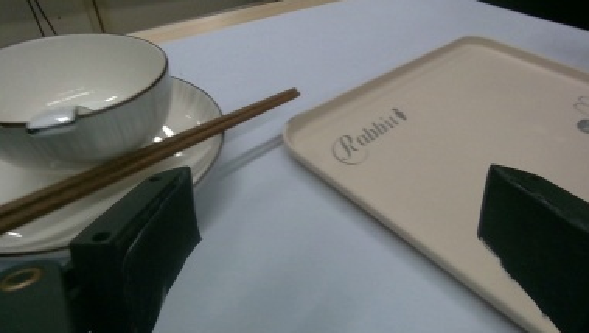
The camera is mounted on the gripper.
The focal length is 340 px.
Check the photo: how much farther is point (498, 19) than point (240, 304)?
a. 127 cm b. 21 cm c. 69 cm d. 38 cm
Answer: d.
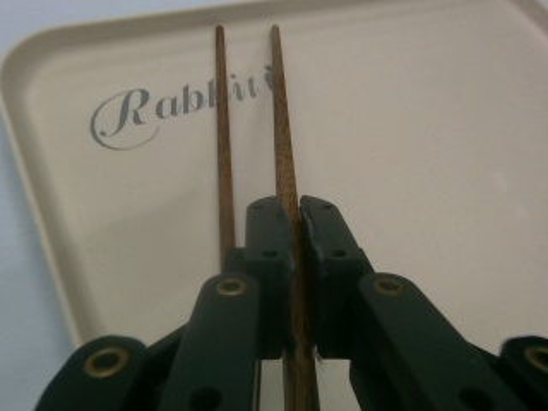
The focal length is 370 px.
Check the photo: how much farther is point (485, 302) than point (343, 375)?
a. 6 cm b. 4 cm
Answer: b.
